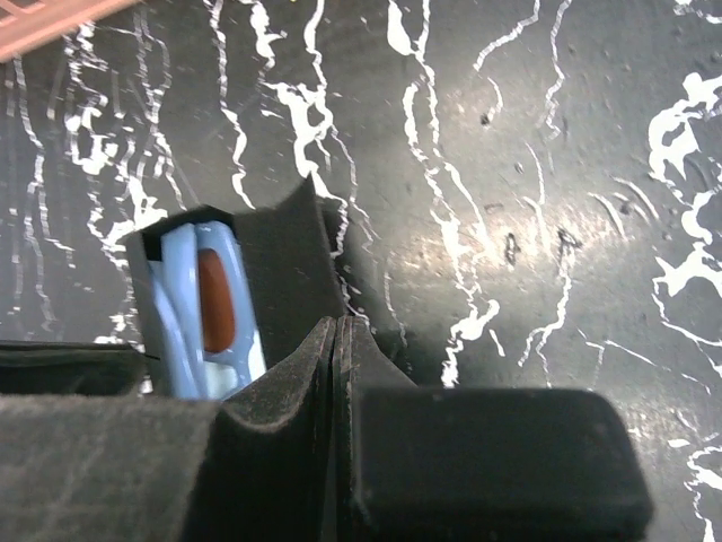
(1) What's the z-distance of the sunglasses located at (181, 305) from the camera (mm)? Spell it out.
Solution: One hundred ninety-one millimetres
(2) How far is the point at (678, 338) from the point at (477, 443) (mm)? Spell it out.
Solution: One hundred seventy-five millimetres
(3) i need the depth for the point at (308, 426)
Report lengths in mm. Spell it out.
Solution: Seventy-seven millimetres
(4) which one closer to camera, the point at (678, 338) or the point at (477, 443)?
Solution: The point at (477, 443)
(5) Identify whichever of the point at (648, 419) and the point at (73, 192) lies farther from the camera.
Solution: The point at (73, 192)
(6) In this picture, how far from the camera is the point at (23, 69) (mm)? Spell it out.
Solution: Two hundred seventy-two millimetres
